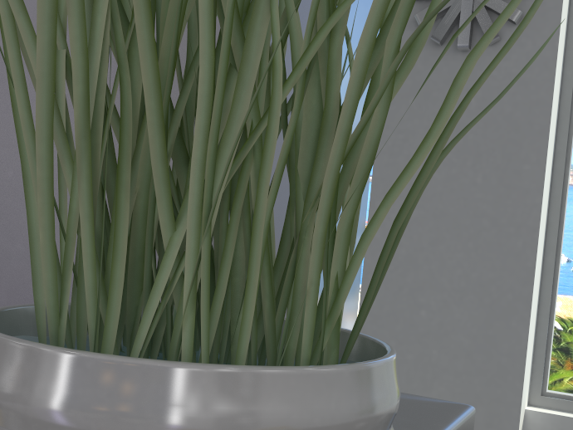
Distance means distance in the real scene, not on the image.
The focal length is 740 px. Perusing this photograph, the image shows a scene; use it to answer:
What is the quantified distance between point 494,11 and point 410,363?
5.12 feet

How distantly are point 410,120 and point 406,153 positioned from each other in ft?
0.49

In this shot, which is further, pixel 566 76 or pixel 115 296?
pixel 566 76

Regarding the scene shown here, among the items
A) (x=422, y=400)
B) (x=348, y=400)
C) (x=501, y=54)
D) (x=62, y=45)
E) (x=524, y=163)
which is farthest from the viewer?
(x=524, y=163)

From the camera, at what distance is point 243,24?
0.76 ft

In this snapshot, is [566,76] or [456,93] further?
[566,76]

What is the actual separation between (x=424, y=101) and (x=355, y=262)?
3164 mm

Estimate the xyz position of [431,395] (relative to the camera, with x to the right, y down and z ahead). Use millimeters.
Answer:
(634, 789, 3174)

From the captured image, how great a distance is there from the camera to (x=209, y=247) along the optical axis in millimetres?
201

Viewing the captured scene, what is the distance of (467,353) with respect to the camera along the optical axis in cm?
312

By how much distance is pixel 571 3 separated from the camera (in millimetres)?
3294

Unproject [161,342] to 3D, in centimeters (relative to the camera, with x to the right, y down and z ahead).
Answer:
(-4, 4, 25)

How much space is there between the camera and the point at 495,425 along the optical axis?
10.0ft

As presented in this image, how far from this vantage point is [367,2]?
11.5 ft

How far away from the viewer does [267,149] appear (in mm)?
203

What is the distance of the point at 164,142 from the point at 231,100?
0.09 feet

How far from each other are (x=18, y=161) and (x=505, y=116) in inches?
116

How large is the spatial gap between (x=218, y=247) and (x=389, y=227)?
310 centimetres

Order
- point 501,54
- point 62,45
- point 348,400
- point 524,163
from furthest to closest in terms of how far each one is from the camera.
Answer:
1. point 524,163
2. point 62,45
3. point 501,54
4. point 348,400

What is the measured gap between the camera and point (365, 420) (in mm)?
209

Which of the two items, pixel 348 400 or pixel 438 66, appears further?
pixel 438 66

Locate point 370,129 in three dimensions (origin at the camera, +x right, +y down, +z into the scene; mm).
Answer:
(25, -25, 216)

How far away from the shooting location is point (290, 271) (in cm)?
23
